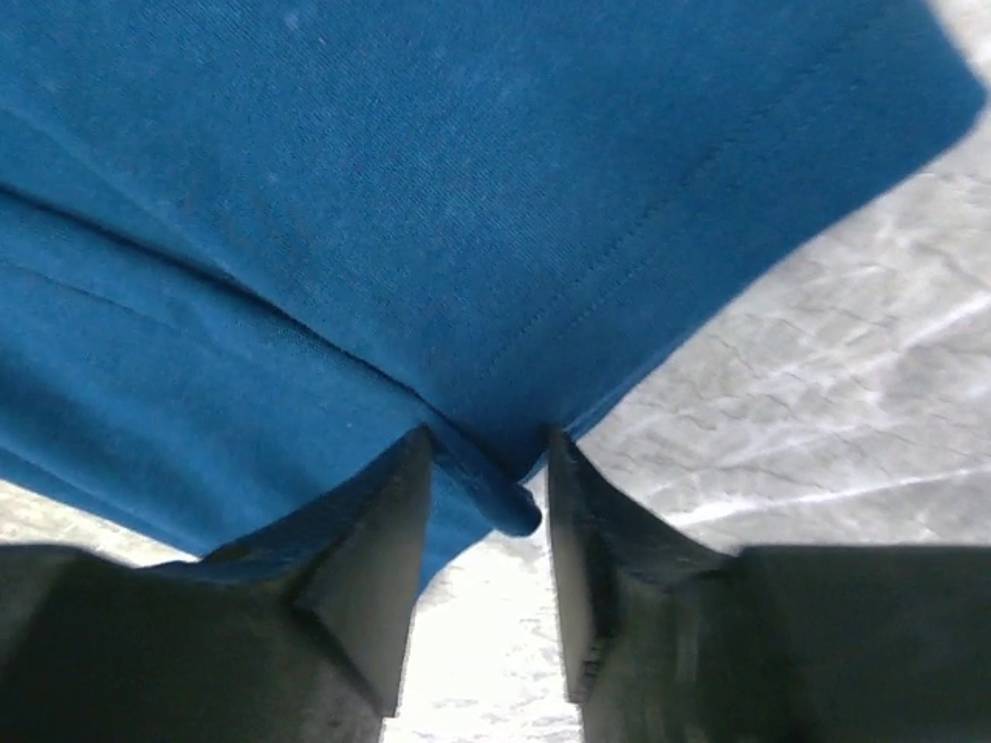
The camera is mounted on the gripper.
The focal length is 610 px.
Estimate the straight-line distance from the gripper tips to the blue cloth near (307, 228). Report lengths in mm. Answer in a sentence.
It's 64 millimeters.
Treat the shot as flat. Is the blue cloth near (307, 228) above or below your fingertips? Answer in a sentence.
The blue cloth near (307, 228) appears above the fingertips in the shot.
